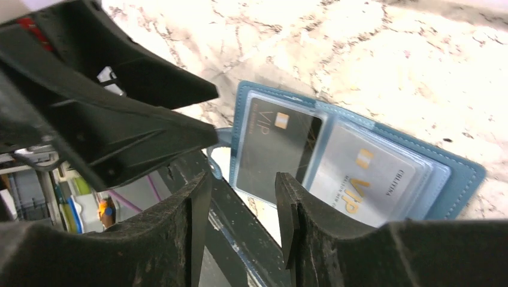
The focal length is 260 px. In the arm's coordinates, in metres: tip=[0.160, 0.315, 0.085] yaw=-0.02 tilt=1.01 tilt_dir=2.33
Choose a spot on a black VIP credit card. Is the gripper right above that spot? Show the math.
Black VIP credit card: pixel (283, 130)
Going straight down, the gripper lands at: (306, 158)
Offset right in the picture ≈ -0.016 m
Offset up in the picture ≈ 0.020 m
Picture right, in the arm's axes = (cos(yaw), sin(yaw)) = (cos(-0.02), sin(-0.02)) = (1.000, -0.020)
Picture up, in the arm's axes = (-sin(yaw), cos(yaw)) = (0.020, 1.000)
Move = offset right · picture right + offset up · picture up = -0.016 · (1.000, -0.020) + 0.020 · (0.020, 1.000) = (-0.016, 0.020) m
Target = tip + move = (0.160, 0.315) + (-0.016, 0.020) = (0.144, 0.335) m
Distance to move = √((-0.016)² + 0.020²) = 0.026 m
Lined up (within 0.02 m)? 0.026 ≥ 0.02, so no
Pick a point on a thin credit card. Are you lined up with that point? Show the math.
Thin credit card: pixel (365, 176)
Going straight down, the gripper lands at: (306, 158)
Offset right in the picture ≈ 0.043 m
Offset up in the picture ≈ -0.002 m
Picture right, in the arm's axes = (cos(yaw), sin(yaw)) = (cos(-0.02), sin(-0.02)) = (1.000, -0.020)
Picture up, in the arm's axes = (-sin(yaw), cos(yaw)) = (0.020, 1.000)
Move = offset right · picture right + offset up · picture up = 0.043 · (1.000, -0.020) + (-0.002) · (0.020, 1.000) = (0.043, -0.003) m
Target = tip + move = (0.160, 0.315) + (0.043, -0.003) = (0.203, 0.312) m
Distance to move = √(0.043² + (-0.003)²) = 0.043 m
Lined up (within 0.02 m)? 0.043 ≥ 0.02, so no
